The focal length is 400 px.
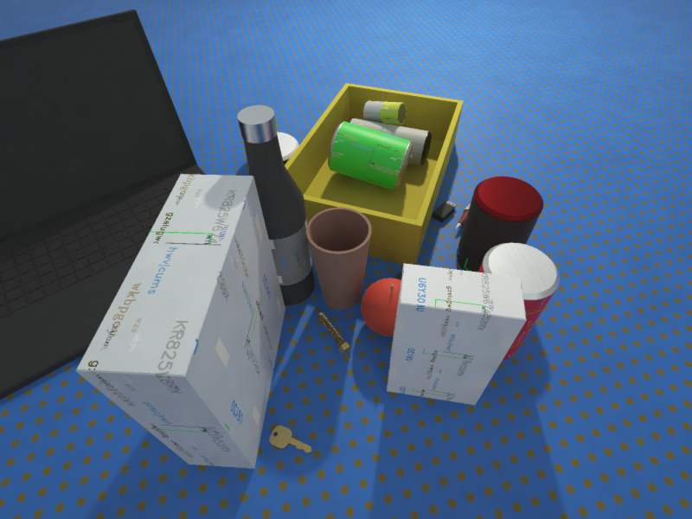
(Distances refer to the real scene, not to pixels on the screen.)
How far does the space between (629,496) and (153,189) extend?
0.67 metres

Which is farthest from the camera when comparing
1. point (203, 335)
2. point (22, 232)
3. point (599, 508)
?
point (22, 232)

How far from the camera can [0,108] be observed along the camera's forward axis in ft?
1.55

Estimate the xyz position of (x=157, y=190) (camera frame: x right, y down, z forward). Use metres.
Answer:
(-0.285, -0.104, 0.606)

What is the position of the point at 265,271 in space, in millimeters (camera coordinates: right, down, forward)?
(-76, 11, 380)

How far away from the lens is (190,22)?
3.580 feet

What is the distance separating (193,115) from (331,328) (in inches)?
21.85

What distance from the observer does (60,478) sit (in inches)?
14.29

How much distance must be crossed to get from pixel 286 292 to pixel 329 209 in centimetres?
11.1

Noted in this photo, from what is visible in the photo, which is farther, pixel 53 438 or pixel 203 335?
pixel 53 438

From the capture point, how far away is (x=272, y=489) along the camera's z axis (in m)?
0.35

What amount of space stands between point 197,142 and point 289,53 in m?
0.39

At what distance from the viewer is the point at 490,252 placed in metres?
0.37

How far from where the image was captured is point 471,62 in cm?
89.8

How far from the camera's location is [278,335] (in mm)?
447

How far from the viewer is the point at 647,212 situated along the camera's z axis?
1.883 ft

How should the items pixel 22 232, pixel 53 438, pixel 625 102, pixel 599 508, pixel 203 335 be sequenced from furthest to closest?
pixel 625 102 > pixel 22 232 > pixel 53 438 > pixel 599 508 > pixel 203 335

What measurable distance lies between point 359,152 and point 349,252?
0.23m

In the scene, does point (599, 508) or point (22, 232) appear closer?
point (599, 508)

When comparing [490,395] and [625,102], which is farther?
[625,102]

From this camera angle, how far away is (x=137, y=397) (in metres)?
0.24

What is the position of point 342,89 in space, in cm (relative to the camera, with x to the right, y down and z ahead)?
(-0.5, -28.6, 67.3)

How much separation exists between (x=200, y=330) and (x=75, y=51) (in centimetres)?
45.8
